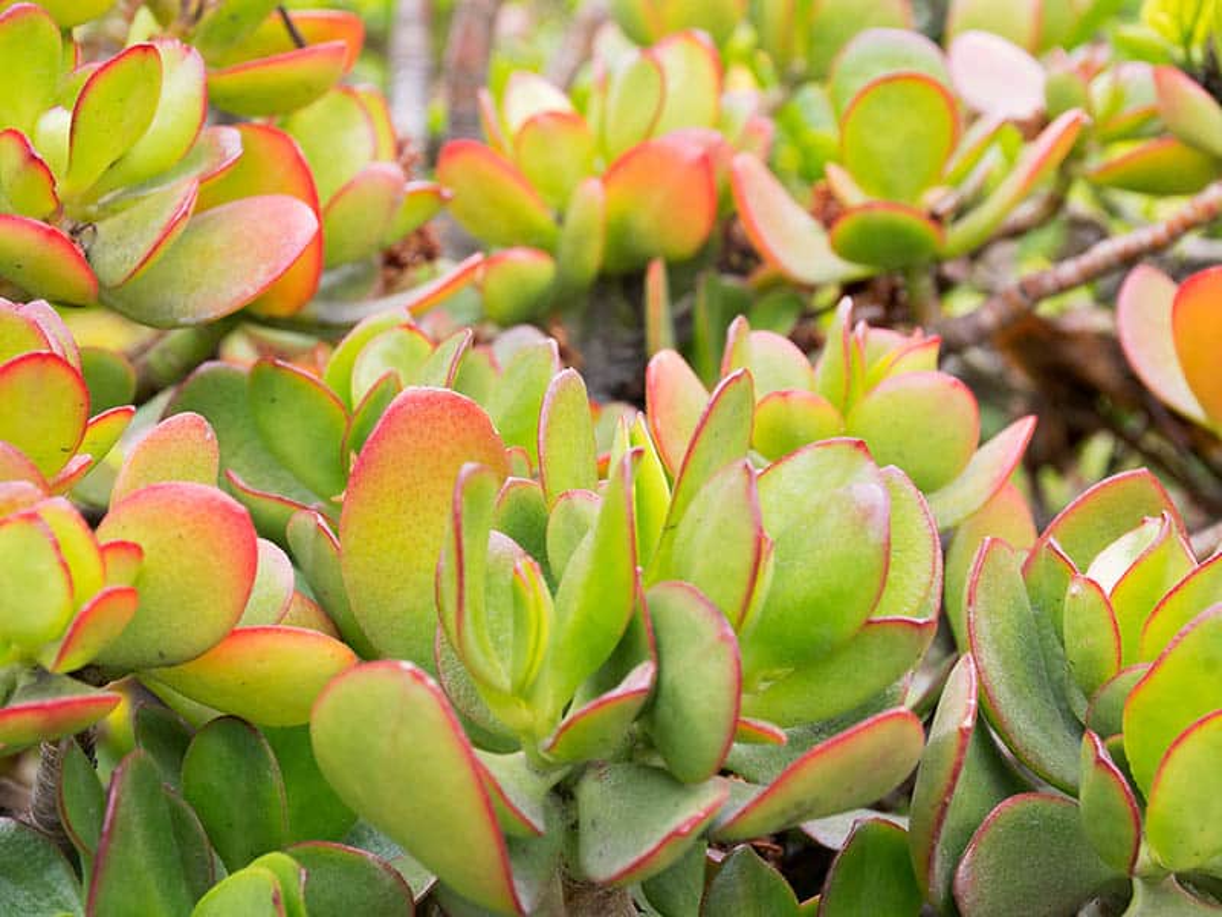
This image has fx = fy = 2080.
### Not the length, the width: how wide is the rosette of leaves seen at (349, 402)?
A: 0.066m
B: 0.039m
A: 0.066m

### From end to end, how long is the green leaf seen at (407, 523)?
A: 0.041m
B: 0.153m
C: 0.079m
A: 0.041m

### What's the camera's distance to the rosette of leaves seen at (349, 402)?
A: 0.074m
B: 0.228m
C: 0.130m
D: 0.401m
D: 0.401m

